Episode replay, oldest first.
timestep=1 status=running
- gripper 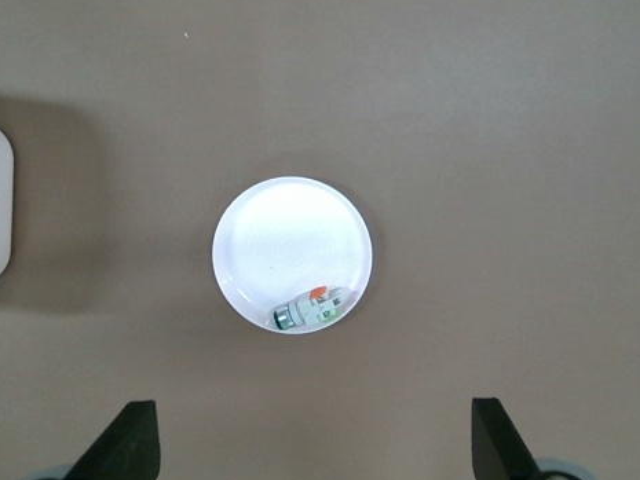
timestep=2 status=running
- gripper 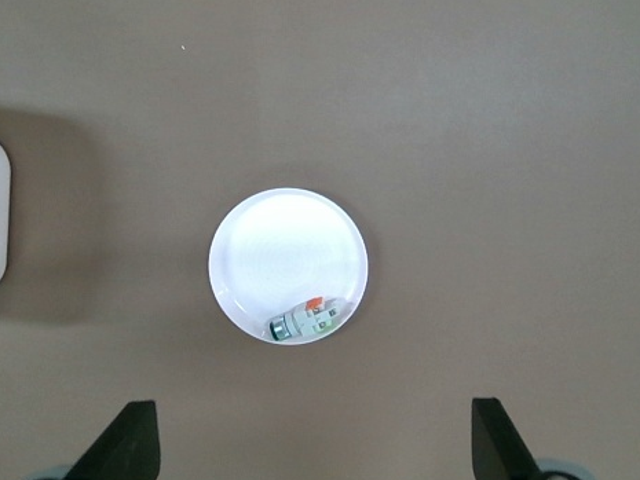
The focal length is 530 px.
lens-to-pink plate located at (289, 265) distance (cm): 63.5
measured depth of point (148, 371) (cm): 67.3
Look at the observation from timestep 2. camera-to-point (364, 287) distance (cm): 62.6
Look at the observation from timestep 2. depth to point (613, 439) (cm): 64.4
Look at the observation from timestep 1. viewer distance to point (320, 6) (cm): 58.8
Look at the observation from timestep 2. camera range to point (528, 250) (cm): 61.7
